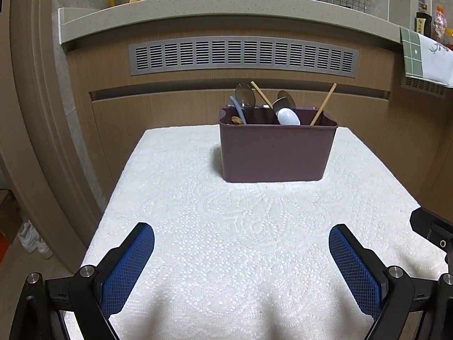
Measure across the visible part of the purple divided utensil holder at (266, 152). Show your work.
Actual size ≈ 17.9 cm
Edge pixels: (220, 144), (332, 144)
Size in the image = 332 − 220 = 112 px
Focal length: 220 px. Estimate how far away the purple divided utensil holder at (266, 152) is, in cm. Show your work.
Depth = focal length × actual size / size in the image = 220 × 17.9 / 112 = 35.2 cm
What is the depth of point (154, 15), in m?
0.386
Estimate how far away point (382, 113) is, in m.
0.580
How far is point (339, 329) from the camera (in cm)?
15.8
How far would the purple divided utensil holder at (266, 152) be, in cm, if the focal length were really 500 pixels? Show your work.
Depth = focal length × actual size / size in the image = 500 × 17.9 / 112 = 79.9 cm
